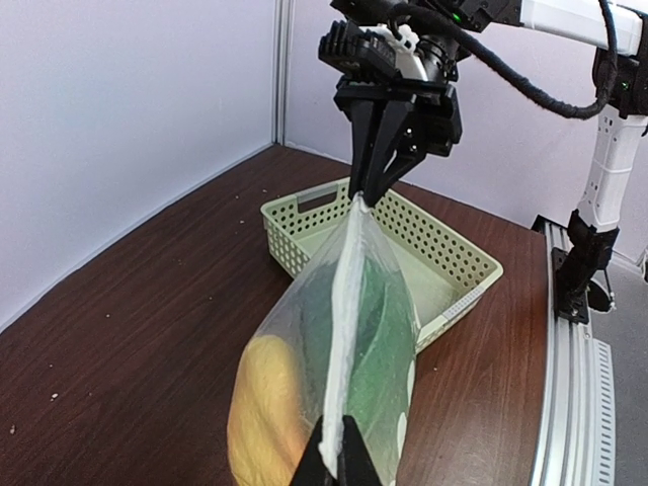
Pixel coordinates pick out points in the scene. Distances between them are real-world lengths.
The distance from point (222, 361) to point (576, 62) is 80.8 cm.
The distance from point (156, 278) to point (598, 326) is 72.6 cm.
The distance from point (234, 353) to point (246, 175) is 44.8 cm.
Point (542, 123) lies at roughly 58.9 cm from the camera.
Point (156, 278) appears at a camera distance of 46.3 cm.
